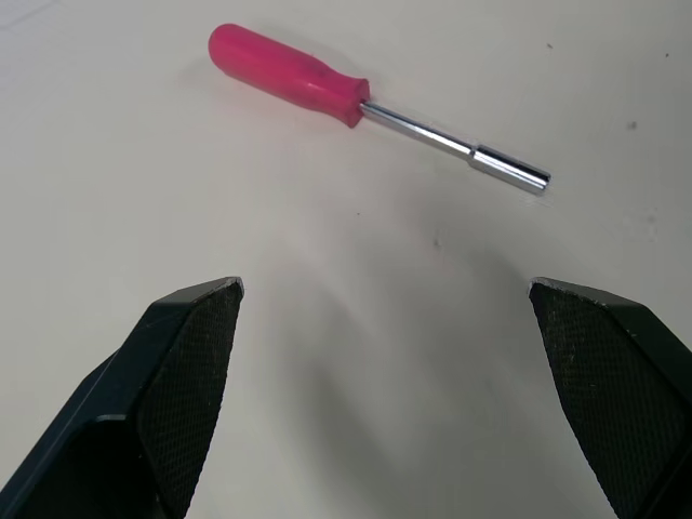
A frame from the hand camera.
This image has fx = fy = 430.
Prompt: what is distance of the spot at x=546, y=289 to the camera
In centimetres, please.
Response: It's about 9.2 centimetres away.

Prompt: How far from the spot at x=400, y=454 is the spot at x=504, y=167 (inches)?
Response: Looks like 4.6 inches.

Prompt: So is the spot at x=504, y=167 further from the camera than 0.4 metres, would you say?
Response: No.

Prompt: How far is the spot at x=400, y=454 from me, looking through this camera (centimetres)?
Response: It's roughly 13.4 centimetres from the lens.

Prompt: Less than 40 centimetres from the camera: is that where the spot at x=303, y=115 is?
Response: Yes.

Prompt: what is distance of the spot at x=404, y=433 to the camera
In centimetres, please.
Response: The spot at x=404, y=433 sits about 13.7 centimetres away.

